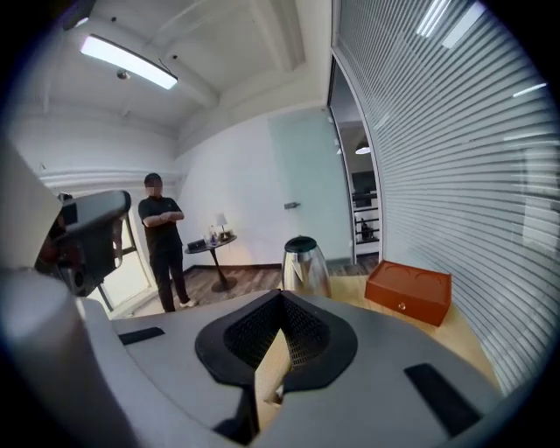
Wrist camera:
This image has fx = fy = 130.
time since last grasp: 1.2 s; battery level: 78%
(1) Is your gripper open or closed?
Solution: Your gripper looks closed, with its fingertips meeting.
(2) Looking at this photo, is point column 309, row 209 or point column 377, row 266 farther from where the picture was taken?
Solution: point column 309, row 209
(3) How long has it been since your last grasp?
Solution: It has been 1.2 s since the last grasp.
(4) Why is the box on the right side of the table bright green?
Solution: It isn't green; it's reddish-brown.
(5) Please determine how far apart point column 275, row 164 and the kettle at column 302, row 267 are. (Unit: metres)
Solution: 1.74
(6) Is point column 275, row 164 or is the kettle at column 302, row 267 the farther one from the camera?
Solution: point column 275, row 164
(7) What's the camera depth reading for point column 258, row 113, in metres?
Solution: 1.80
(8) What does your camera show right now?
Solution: A bright room with a shiny metal container and a reddish-brown box on a wooden table in front of the gripper, and a person in dark clothes standing in the background.
